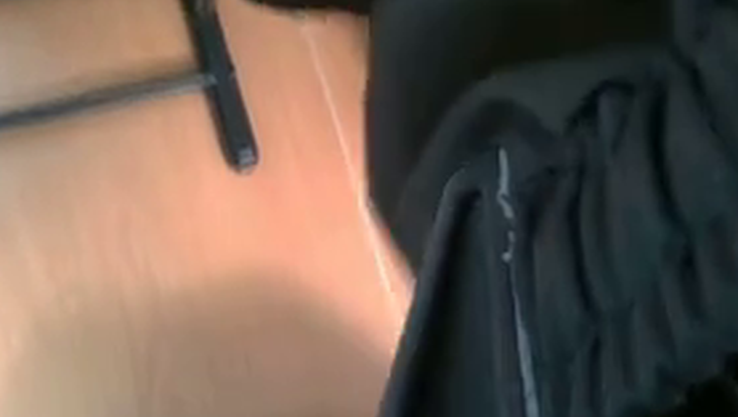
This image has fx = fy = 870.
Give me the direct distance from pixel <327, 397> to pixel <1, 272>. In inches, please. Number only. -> 16.4
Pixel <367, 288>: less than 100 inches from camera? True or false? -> true
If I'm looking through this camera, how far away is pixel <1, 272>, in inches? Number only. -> 42.5
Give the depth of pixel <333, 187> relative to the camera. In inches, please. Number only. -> 46.6
